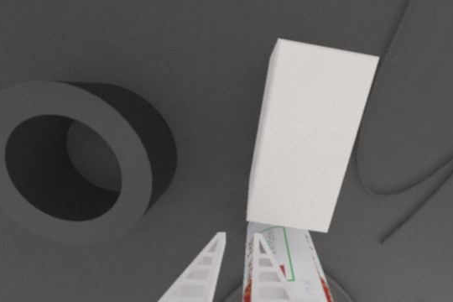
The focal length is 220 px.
| distance from fingertips to the block located at x=306, y=132 | 70 mm. |
| end effector line-up move for the roll of tape located at x=49, y=171 | Left by 156 mm, up by 21 mm. |
| the point at x=208, y=207 distance (gripper tips) | 88 mm. |
| the point at x=216, y=127 vertical offset from gripper line, tool frame | Up by 53 mm. |
| gripper tip distance to the point at x=191, y=154 | 94 mm. |
| the point at x=216, y=127 ahead of fingertips along the approach axis | 75 mm. |
| the point at x=216, y=127 left-right relation to gripper | Left. |
